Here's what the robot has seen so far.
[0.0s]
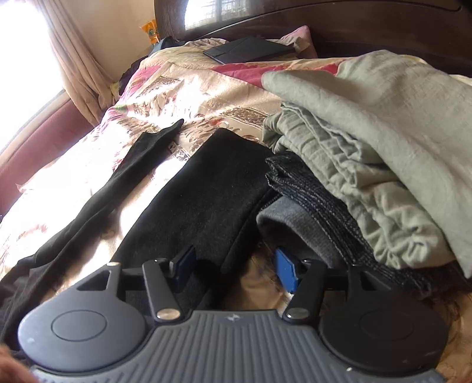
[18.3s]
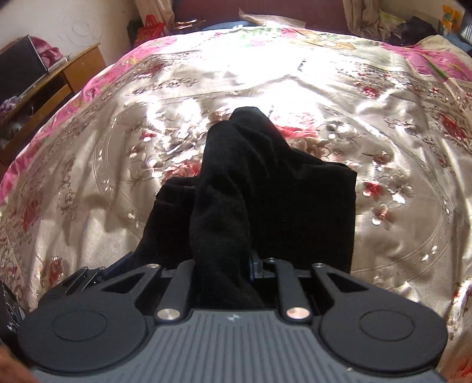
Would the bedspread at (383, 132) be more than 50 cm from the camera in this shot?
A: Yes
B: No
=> B
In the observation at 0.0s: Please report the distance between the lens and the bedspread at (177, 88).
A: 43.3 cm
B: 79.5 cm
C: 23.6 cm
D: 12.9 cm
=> A
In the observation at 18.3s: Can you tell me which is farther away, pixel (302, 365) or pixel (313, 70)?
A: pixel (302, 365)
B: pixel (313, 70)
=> B
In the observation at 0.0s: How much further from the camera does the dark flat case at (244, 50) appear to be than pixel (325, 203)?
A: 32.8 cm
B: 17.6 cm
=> A
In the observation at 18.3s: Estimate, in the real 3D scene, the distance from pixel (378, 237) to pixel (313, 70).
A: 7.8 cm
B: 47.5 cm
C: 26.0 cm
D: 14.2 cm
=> B
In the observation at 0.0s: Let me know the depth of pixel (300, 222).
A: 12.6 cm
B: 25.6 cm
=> A
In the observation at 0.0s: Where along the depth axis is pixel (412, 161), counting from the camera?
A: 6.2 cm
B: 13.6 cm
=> A
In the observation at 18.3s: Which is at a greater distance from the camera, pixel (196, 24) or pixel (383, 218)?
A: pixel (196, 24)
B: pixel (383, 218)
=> A
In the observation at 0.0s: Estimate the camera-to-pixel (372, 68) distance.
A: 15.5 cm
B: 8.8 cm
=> A
